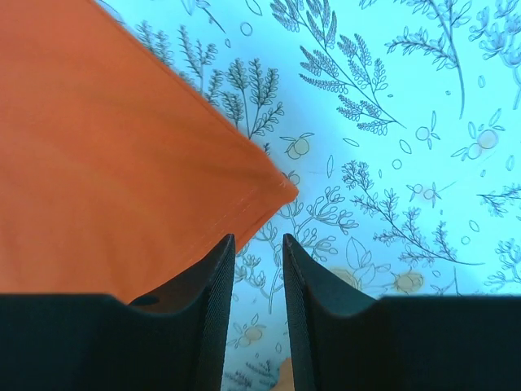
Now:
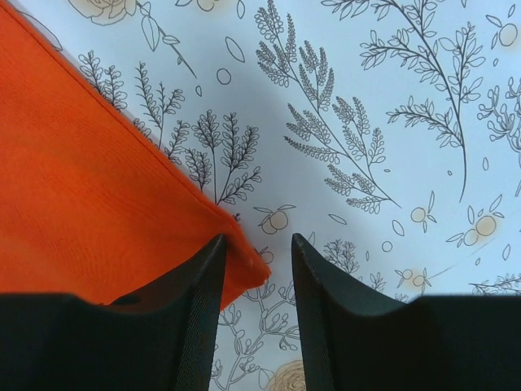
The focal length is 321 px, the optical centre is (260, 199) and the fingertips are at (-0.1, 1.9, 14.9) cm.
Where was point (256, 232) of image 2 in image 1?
[283, 159]
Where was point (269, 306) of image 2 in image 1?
[300, 222]
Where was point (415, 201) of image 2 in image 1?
[418, 121]
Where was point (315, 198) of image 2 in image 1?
[330, 125]
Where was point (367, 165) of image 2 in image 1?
[372, 93]
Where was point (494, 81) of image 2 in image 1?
[482, 3]
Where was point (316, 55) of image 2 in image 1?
[319, 2]
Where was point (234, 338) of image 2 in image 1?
[273, 252]
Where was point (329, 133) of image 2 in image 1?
[336, 67]
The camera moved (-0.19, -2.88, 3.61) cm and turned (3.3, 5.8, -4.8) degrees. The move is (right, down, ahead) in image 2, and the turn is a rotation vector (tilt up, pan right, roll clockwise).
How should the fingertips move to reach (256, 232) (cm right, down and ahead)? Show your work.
Match in image 1: (283, 159)
Lens distortion: small
Without the rotation = (283, 159) rotated by (-3.3, -5.8, 4.8) degrees = (253, 178)
Shift in y = 178 - 232 = -54 px
Pixels from centre = 178 - 199 = -21 px
Depth = (focal length · move down - pixels from centre · move ahead) / shift = (321 · (-2.88) - (-21) · 3.61) / (-54) = (-924.48 - (-75.81)) / (-54) = -848.67 / (-54) = 15.7 cm
Right of the camera = (x - centre x) · depth / focal length = (256 - 260) · 15.7 / 321 = -0.2 cm
Down from the camera = (y - centre y) · depth / focal length = (232 - 199) · 15.7 / 321 = 1.6 cm
Offset = (right, down, depth) - fingertips = (-0.2, 1.6, 15.7) - (-0.1, 1.9, 14.9) = (-0.1, -0.3, 0.8) cm
Is that point where the fingertips would close? maybe
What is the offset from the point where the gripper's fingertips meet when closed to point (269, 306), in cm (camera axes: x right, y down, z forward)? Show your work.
Match in image 1: (300, 222)
Lens distortion: small
Without the rotation = (300, 222) rotated by (-3.3, -5.8, 4.8) degrees = (265, 242)
Shift in y = 242 - 306 = -64 px
Pixels from centre = 242 - 199 = 43 px
Depth = (focal length · move down - pixels from centre · move ahead) / shift = (321 · (-2.88) - 43 · 3.61) / (-64) = (-924.48 - 155.23) / (-64) = -1079.71 / (-64) = 16.9 cm
Right of the camera = (x - centre x) · depth / focal length = (269 - 260) · 16.9 / 321 = 0.5 cm
Down from the camera = (y - centre y) · depth / focal length = (306 - 199) · 16.9 / 321 = 5.6 cm
Offset = (right, down, depth) - fingertips = (0.5, 5.6, 16.9) - (-0.1, 1.9, 14.9) = (0.6, 3.7, 2.0) cm
Is that point where the fingertips would close? no
